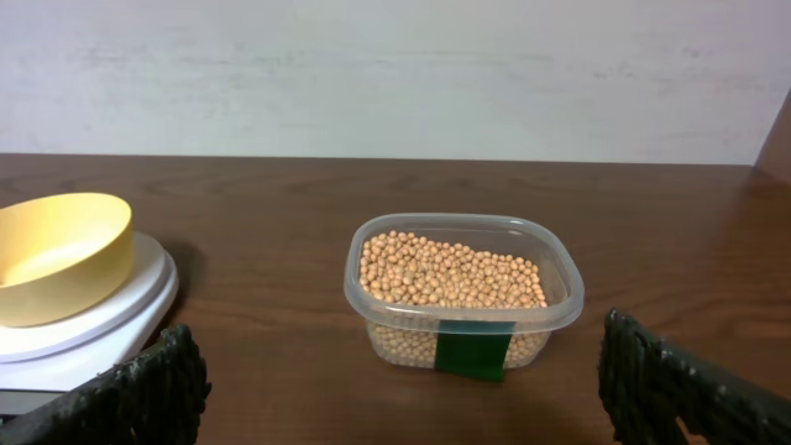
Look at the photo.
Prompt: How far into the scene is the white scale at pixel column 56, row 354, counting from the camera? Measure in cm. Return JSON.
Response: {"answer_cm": 26.6}

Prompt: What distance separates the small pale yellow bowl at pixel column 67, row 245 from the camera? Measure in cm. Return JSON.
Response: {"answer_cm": 32.9}

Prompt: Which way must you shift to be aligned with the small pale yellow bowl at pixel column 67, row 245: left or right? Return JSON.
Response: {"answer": "left"}

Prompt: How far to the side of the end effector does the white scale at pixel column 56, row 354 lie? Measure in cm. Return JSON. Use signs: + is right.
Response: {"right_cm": -22.6}

